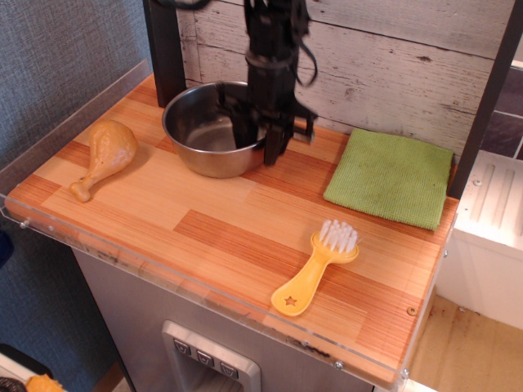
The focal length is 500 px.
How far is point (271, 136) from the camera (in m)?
0.457
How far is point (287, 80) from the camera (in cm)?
44.5
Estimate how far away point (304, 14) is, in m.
0.401
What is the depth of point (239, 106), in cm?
46.4
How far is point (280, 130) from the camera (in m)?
0.447
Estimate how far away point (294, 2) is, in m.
0.372
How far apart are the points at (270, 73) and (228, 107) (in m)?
0.070
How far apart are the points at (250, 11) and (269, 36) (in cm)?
2.8
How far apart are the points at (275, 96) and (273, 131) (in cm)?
3.4
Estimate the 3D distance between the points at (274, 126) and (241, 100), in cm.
4.4
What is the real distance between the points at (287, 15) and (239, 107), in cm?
9.9
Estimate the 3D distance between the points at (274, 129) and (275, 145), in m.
0.018
